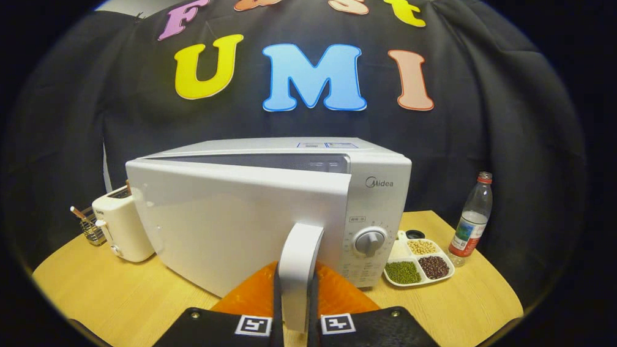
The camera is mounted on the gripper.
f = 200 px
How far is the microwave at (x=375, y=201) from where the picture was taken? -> 20.3 centimetres
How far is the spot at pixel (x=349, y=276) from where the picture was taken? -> 24.3 centimetres
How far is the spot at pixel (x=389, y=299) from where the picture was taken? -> 23.4 centimetres
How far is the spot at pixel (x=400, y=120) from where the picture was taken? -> 61.4 centimetres
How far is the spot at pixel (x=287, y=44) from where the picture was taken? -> 57.1 centimetres
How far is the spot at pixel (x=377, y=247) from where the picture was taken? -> 21.7 centimetres
